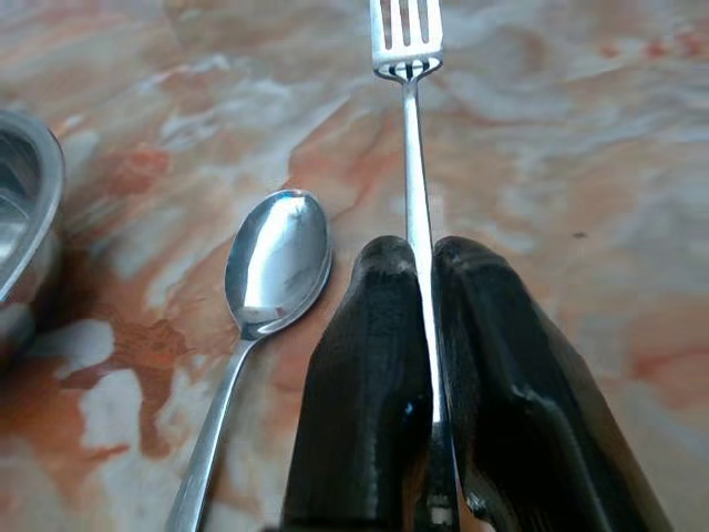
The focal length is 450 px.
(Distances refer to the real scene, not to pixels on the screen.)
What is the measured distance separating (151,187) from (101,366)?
0.311 feet

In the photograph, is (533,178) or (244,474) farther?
(533,178)

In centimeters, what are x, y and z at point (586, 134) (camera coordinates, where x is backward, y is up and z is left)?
(-19.6, 5.4, -10.1)

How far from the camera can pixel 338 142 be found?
21.8 cm

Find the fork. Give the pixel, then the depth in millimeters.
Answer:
(411, 143), 142 millimeters

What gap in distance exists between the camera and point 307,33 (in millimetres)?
298

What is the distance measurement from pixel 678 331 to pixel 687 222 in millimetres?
47

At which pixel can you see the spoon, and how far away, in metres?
[261,299], 0.143 metres

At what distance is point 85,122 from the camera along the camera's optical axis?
0.872 feet

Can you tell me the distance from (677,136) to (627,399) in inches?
4.89

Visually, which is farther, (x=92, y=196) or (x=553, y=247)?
(x=92, y=196)

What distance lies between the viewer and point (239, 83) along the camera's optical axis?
268 millimetres

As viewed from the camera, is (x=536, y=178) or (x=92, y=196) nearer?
(x=536, y=178)

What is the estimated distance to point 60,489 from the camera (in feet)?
0.435

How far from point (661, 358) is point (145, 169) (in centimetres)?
23.1

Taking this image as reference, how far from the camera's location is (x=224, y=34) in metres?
0.315

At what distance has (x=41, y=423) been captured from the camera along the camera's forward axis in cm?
14.7

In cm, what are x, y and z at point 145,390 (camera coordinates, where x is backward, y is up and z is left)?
(-14.9, -4.4, 6.9)

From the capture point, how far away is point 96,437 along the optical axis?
0.141 m
